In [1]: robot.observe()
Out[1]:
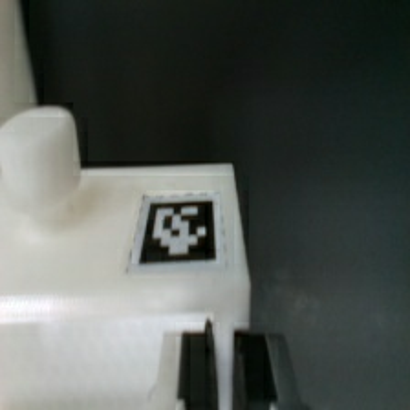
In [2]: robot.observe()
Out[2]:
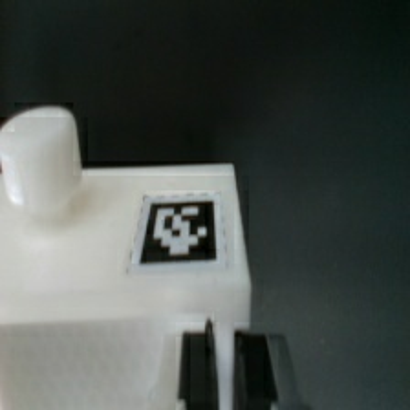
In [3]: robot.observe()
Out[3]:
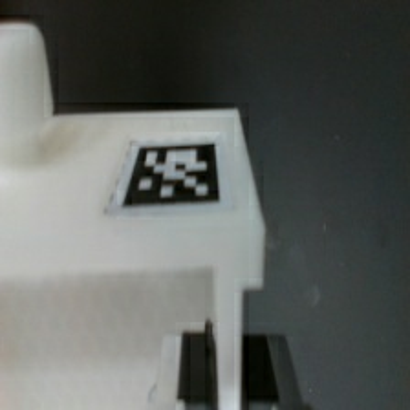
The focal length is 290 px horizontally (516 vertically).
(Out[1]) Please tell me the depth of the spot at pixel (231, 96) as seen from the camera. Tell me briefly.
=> Looks like 5.1 in.
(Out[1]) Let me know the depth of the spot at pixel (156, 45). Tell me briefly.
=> Around 5.1 in.
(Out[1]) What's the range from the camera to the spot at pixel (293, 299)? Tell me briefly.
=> Close to 5.7 in.
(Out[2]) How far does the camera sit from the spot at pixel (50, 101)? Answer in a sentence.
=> I'd estimate 5.0 in.
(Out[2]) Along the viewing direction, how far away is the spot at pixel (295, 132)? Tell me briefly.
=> Approximately 4.8 in.
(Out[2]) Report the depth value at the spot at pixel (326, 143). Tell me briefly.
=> Looks like 4.8 in.
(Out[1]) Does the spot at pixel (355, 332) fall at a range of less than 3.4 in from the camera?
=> No.
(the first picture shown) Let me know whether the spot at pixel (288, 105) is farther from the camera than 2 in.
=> Yes.
